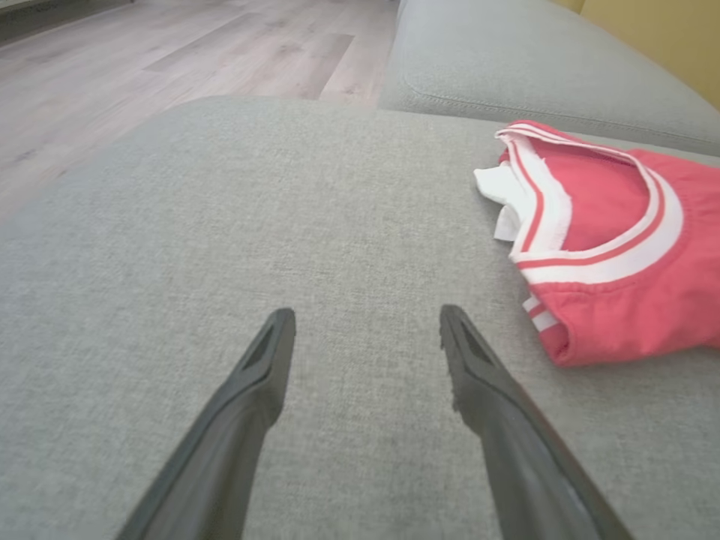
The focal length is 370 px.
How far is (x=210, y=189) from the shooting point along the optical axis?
9.45 inches

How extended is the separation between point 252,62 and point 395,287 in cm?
176.6

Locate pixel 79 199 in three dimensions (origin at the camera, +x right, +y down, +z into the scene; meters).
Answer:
(-0.182, -0.046, 0.237)

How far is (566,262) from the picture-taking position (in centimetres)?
15.9

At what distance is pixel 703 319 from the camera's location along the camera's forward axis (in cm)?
14.1

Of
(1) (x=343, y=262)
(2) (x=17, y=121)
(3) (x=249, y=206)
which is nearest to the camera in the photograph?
(1) (x=343, y=262)

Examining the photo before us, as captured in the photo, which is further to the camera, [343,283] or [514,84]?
[514,84]

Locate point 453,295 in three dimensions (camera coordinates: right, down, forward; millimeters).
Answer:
(46, 13, 179)

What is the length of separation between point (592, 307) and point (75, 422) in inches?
8.14

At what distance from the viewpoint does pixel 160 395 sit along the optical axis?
14.1cm

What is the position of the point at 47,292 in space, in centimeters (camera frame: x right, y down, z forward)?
(-15.3, 1.1, 17.6)

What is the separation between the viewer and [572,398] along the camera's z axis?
0.145 metres

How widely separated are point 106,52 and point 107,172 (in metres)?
1.844

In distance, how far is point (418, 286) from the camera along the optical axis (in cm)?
18.2

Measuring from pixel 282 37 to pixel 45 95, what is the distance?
1.152 meters

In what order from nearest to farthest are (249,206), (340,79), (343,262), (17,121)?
(343,262) → (249,206) → (17,121) → (340,79)

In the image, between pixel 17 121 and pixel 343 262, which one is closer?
pixel 343 262

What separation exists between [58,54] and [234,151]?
194.0 centimetres

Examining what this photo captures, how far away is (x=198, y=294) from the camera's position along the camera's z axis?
0.175 m

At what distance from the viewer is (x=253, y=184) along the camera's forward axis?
0.798 ft

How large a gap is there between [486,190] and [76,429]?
0.237 metres

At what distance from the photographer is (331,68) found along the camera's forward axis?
1.634 meters

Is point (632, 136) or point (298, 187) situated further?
point (632, 136)
